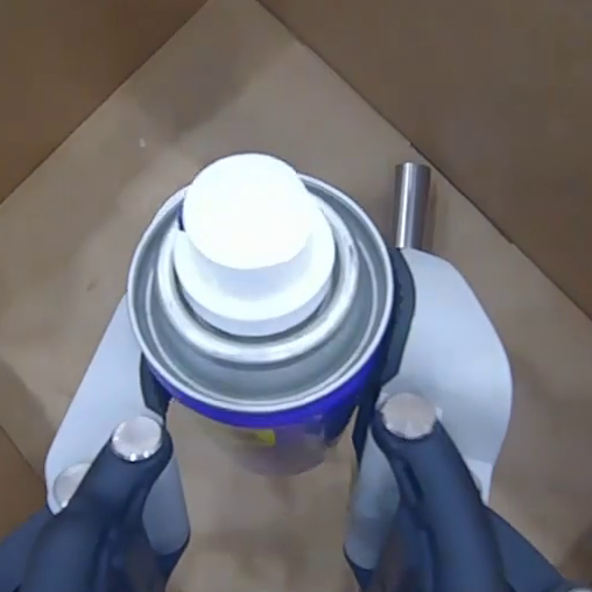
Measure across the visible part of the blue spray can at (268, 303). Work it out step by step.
Physical size ≈ 4.4 cm
Edge pixels: (178, 401), (360, 206)
Size in pixels = sqrt((360 - 178)^2 + (401 - 206)^2) = 267 px
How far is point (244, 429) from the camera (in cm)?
9.3
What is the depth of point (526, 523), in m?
0.210
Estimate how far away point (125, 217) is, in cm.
25.2
